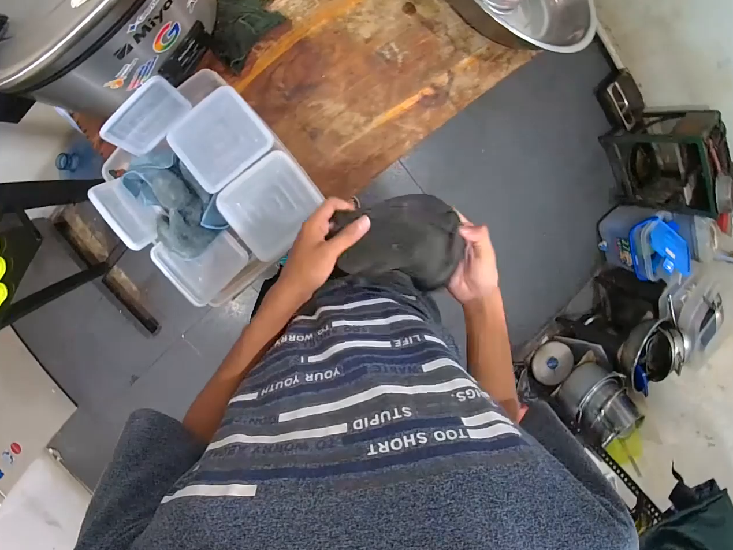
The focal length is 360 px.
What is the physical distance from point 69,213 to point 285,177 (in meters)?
1.345

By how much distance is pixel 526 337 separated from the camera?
68.33 inches

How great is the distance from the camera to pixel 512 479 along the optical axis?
0.193 m

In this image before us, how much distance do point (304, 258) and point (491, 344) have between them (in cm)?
26.6

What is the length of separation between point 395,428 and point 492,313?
0.828 feet

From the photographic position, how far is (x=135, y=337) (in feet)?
4.367

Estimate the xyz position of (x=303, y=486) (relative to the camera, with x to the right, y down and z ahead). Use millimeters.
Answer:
(-39, 140, 203)

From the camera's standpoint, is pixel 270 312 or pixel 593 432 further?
pixel 593 432

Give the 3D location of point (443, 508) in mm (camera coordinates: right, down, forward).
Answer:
(51, 139, 177)

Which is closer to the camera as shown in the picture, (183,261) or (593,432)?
(183,261)

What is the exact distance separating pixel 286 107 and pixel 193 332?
3.703ft

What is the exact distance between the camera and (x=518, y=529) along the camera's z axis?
0.157 m

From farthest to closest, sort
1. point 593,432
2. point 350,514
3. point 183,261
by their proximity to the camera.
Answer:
point 593,432 > point 183,261 > point 350,514

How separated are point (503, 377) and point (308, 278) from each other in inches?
11.47

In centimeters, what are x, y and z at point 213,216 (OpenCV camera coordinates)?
(-27.2, -10.7, 59.0)

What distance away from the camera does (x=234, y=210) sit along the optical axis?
544 mm

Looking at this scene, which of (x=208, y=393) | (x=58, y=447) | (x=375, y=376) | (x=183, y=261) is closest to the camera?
(x=375, y=376)

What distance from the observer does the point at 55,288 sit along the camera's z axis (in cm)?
95.0

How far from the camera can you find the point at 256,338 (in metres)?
0.389

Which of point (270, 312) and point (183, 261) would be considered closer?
point (270, 312)

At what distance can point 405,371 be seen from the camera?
31.1 cm

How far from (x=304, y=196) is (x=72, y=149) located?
0.848 meters

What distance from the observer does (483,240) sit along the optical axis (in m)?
0.415
